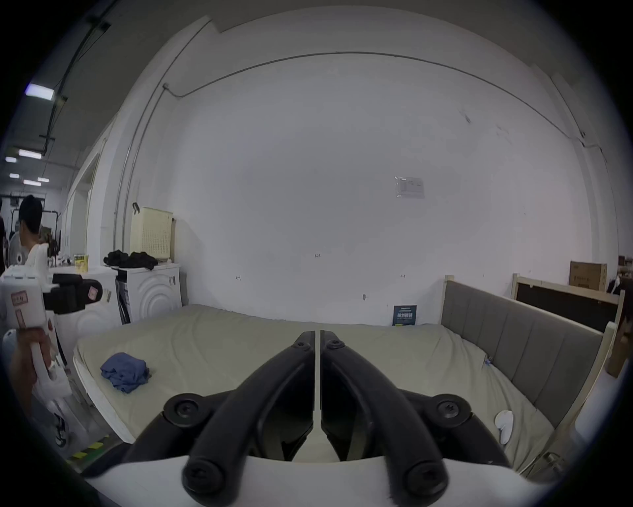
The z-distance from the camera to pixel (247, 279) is 4.6 ft.
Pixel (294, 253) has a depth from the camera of 4.4 ft.
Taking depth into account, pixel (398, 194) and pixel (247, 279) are 4.3 ft apart.
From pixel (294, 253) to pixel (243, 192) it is 2.2 ft.
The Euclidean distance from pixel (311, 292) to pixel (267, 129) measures 4.6 ft.
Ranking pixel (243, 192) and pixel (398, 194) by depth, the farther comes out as pixel (243, 192).
